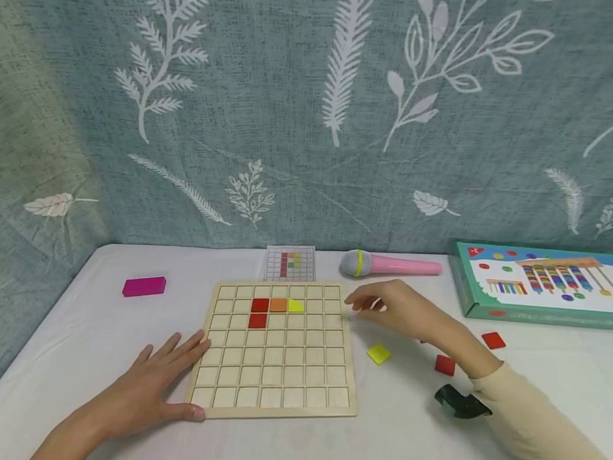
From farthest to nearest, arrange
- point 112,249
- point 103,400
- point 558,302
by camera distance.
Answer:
point 112,249 → point 558,302 → point 103,400

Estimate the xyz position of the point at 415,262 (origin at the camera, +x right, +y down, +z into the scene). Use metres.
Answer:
(0.193, 0.065, 0.572)

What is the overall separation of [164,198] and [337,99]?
324 millimetres

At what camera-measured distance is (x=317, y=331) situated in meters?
0.50

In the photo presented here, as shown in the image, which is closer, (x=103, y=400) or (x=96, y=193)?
(x=103, y=400)

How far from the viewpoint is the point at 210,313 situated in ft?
1.69

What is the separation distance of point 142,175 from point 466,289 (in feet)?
1.80

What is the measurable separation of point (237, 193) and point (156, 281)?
0.711 feet

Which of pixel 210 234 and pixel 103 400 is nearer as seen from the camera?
pixel 103 400

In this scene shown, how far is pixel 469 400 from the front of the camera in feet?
1.26

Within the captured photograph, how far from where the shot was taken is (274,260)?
0.60m

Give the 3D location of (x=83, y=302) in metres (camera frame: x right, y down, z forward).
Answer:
(-0.350, 0.127, 0.527)

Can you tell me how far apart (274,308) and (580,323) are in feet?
1.57

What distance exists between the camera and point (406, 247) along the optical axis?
62.6 centimetres

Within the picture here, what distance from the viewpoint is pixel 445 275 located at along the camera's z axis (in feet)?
1.91

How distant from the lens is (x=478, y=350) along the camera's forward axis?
1.187 feet

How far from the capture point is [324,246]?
2.086 ft

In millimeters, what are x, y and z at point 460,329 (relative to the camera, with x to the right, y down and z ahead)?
(182, 130, 381)

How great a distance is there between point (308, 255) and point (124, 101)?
1.254ft

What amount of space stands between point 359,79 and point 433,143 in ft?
0.48

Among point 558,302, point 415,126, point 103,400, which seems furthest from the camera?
point 558,302

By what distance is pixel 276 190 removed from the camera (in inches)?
20.93

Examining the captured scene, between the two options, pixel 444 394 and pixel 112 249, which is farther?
pixel 112 249
